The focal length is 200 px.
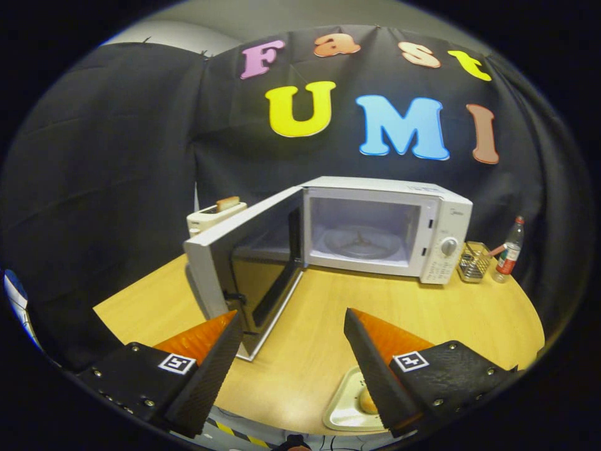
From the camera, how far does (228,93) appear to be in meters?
0.771

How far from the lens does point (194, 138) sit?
2.798ft

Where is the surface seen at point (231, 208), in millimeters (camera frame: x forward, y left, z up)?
(596, 207, 59)

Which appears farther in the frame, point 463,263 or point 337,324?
point 463,263

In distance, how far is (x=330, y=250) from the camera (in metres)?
0.518

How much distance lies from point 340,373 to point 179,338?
9.94 inches

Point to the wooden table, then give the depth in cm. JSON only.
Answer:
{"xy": [451, 326], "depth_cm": 26.3}

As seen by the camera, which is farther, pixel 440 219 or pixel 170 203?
pixel 170 203

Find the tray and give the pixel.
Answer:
[342, 410]

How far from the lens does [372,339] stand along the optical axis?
0.095 metres

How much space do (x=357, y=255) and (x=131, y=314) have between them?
0.608 meters

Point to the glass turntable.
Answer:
(357, 243)

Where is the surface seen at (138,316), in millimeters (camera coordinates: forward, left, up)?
(328, 390, -247)

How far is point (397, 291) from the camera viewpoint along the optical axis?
389mm

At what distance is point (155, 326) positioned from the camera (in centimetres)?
30.9

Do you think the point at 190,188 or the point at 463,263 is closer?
the point at 463,263

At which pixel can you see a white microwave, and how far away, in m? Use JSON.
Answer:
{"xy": [439, 213], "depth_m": 0.338}

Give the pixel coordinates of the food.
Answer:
(368, 401)

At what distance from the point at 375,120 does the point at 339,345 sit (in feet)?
2.628

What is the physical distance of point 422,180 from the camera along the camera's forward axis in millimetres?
655

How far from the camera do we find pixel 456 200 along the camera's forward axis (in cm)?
31.7

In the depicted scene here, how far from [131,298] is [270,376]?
0.462 meters
